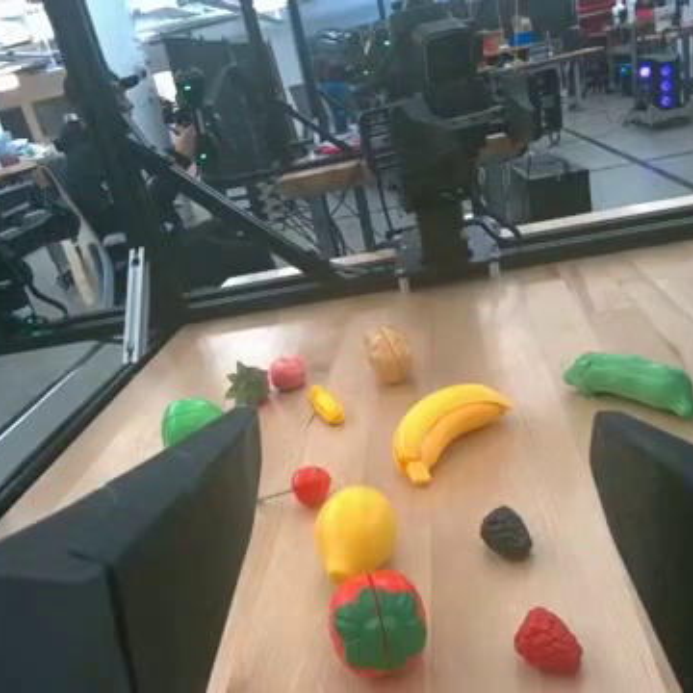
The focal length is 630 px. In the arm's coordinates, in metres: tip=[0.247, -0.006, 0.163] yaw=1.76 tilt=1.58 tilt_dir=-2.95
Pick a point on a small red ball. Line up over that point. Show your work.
Small red ball: pixel (312, 480)
Where the gripper would land: below the picture
Gap right in the picture ≈ -0.081 m
Gap up in the picture ≈ 0.244 m
Picture right, in the arm's axes = (cos(yaw), sin(yaw)) = (cos(1.76), sin(1.76)) = (-0.188, 0.982)
Picture up, in the arm's axes = (-sin(yaw), cos(yaw)) = (-0.982, -0.188)
Move = gap right × picture right + gap up × picture up = -0.081 × (-0.188, 0.982) + 0.244 × (-0.982, -0.188) = (-0.224, -0.125) m
Target = tip + move = (0.247, -0.006) + (-0.224, -0.125) = (0.023, -0.131) m
Distance to move = √((-0.224)² + (-0.125)²) = 0.257 m
Lined up before moving (within 0.02 m)? 0.257 ≥ 0.02, so no
